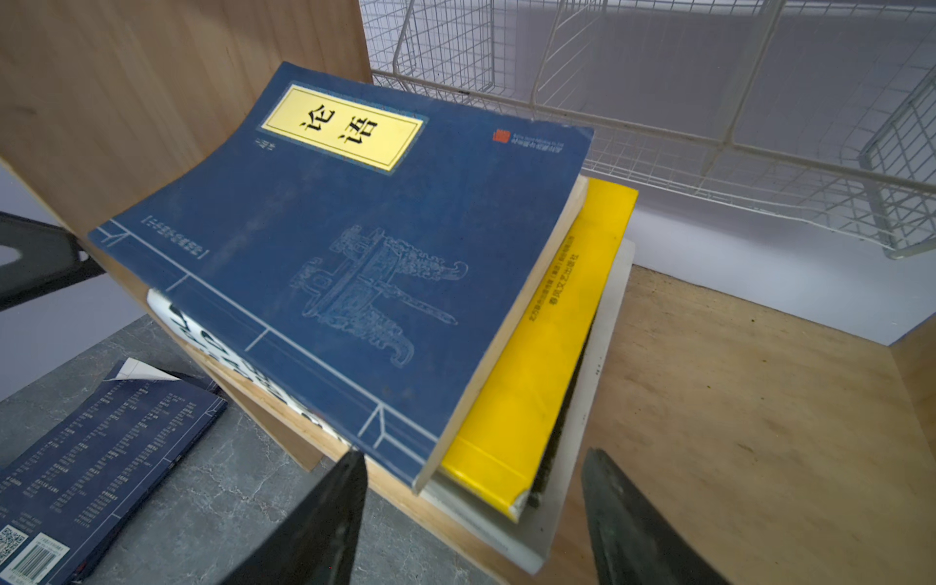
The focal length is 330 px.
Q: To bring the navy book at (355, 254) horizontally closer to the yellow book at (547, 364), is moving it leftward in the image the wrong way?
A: yes
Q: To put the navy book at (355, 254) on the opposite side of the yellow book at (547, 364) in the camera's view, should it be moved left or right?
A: right
